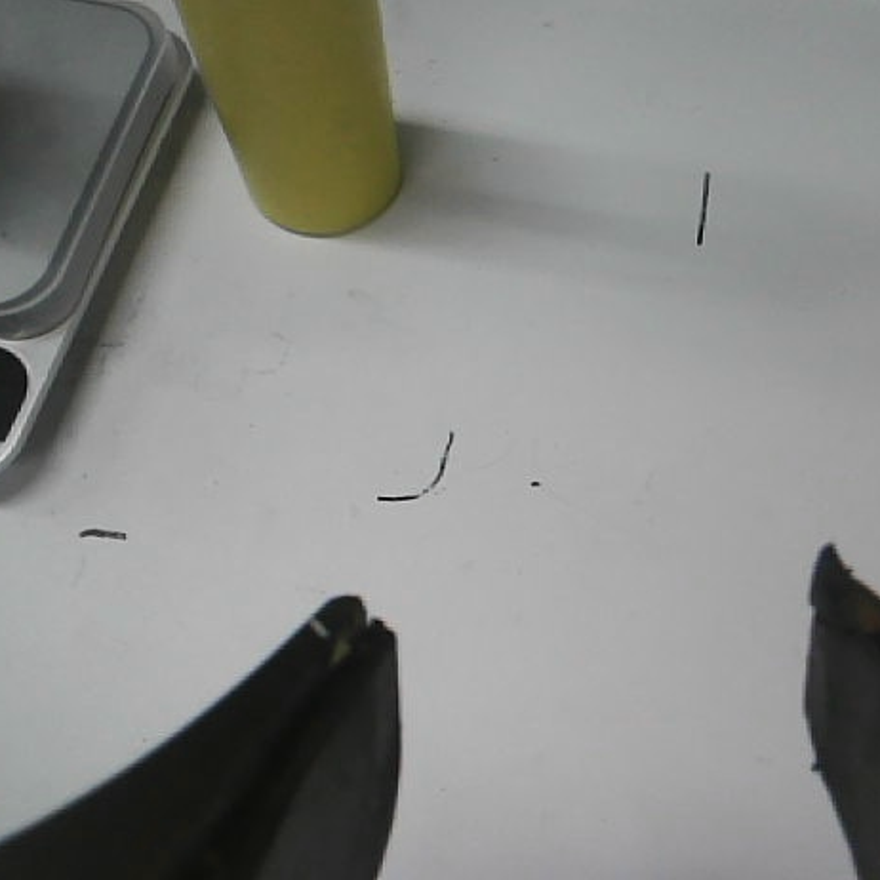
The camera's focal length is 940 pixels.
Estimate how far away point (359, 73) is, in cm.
31.7
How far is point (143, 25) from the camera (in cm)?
37.1
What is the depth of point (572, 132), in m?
0.416
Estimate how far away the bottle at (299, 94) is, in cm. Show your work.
Actual size ≈ 6.0 cm
Endpoints: (213, 106), (389, 82)
Size in the image = √((389 − 213)² + (106 − 82)²) = 178 px
Distance from the camera = focal length × actual size / size in the image = 940 × 6.0 / 178 = 31.7 cm
